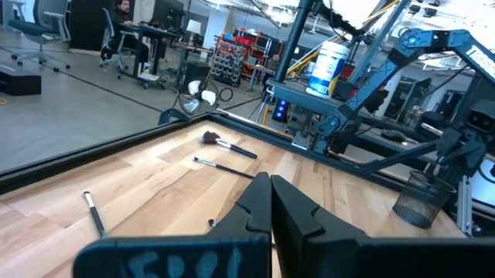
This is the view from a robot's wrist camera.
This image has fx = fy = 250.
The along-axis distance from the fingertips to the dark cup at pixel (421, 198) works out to 28.1 centimeters.
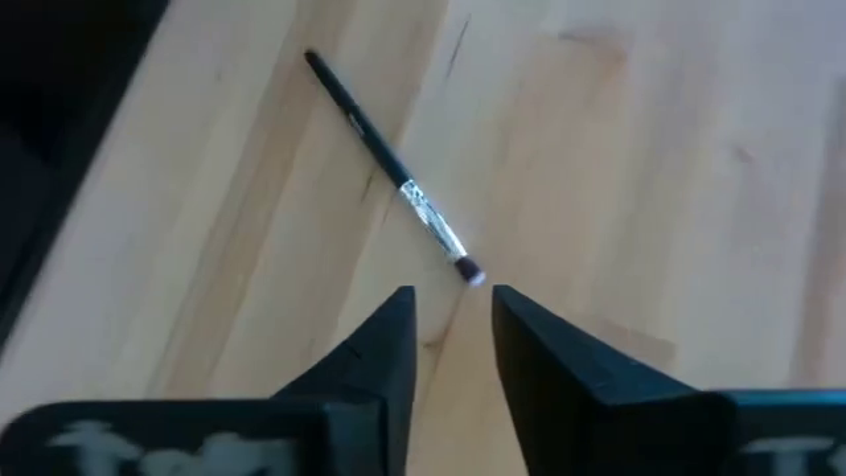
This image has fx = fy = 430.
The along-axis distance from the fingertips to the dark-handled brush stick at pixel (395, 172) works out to 9.3 centimeters.
